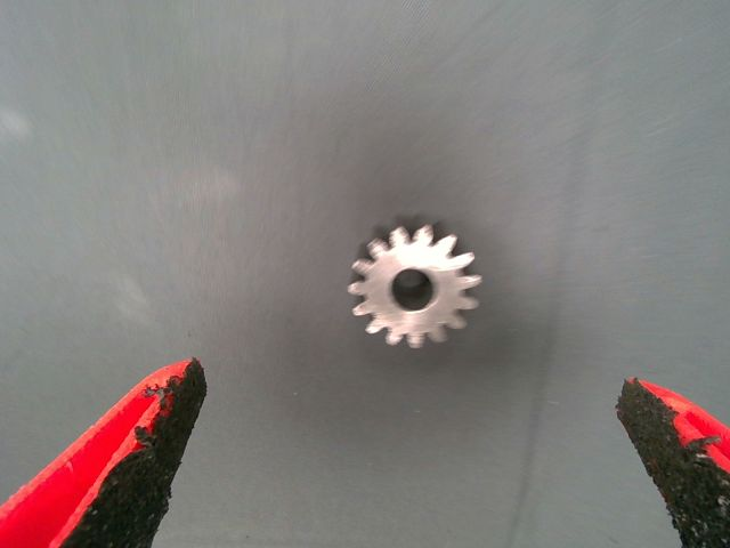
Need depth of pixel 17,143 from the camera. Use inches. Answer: 6.2
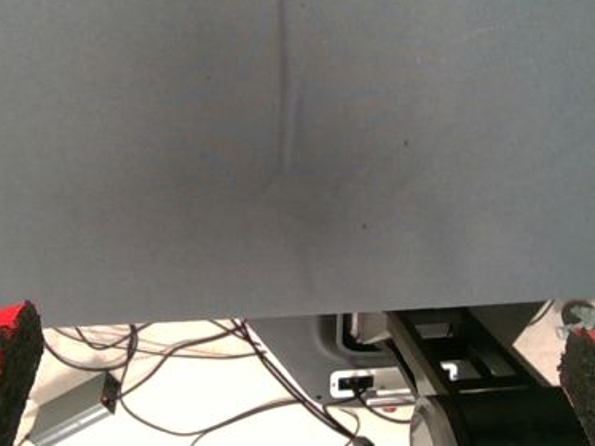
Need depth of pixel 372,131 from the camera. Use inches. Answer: 8.9
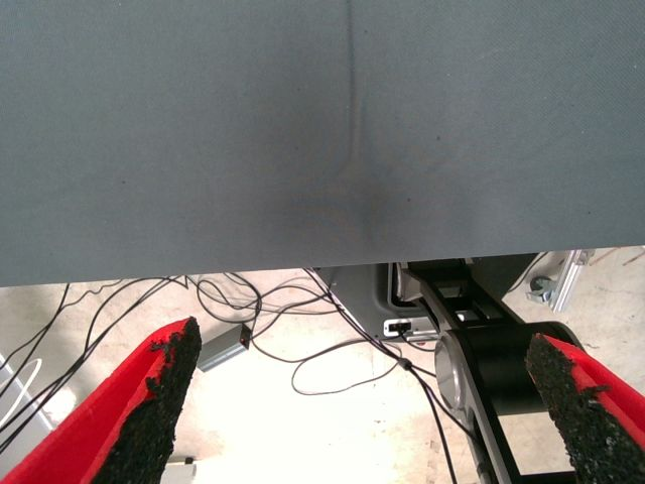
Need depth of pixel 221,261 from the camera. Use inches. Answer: 9.2
